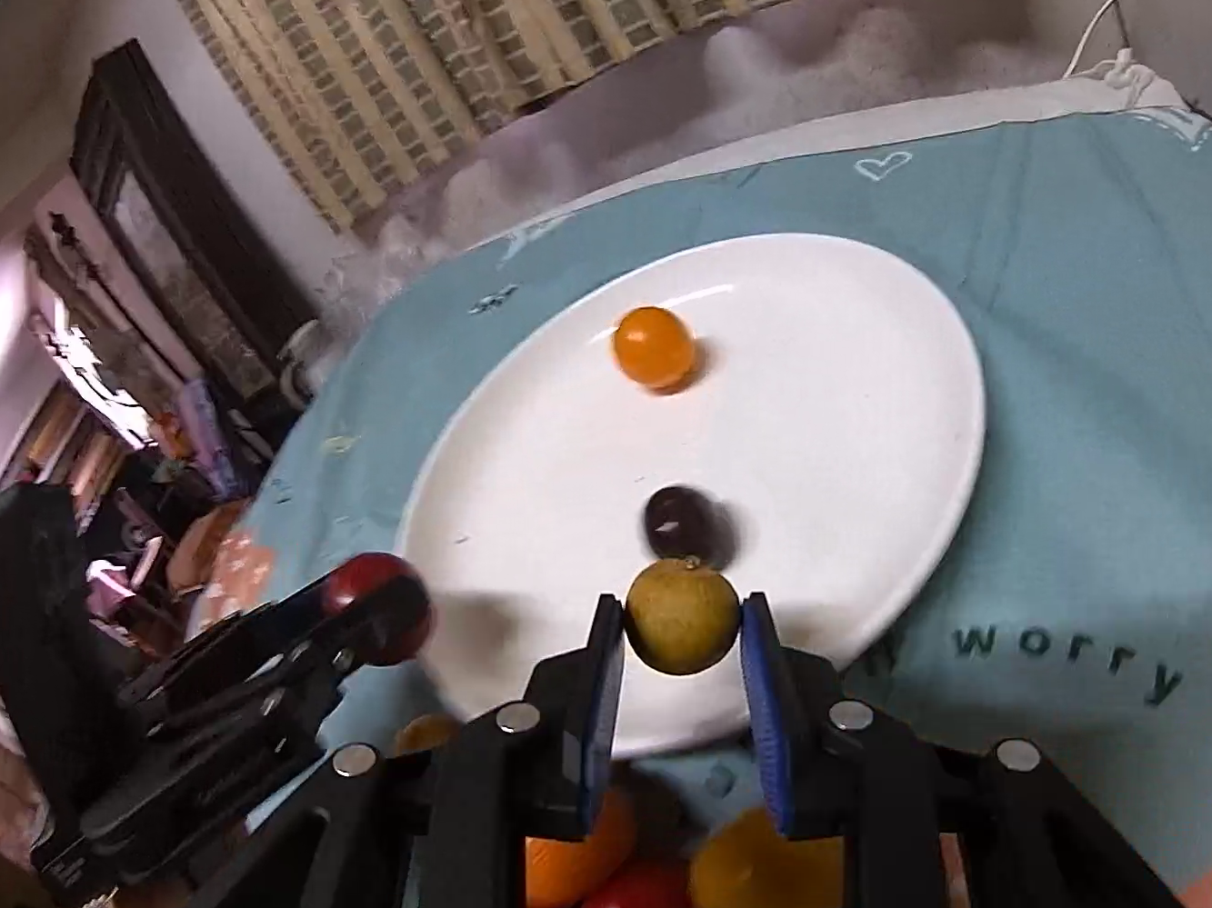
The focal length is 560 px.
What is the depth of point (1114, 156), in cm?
21.8
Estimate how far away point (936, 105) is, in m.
0.36
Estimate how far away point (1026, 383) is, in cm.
17.8
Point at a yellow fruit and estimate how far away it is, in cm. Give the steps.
Position in the image: (680, 604)
Edges: (682, 559), (682, 674)
Size in the image = 674 − 559 = 115 px
Actual size ≈ 2.5 cm
Distance = focal length × actual size ÷ size in the image = 560 × 2.5 ÷ 115 = 12.2 cm
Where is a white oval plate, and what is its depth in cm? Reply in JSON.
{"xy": [831, 415], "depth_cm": 21.2}
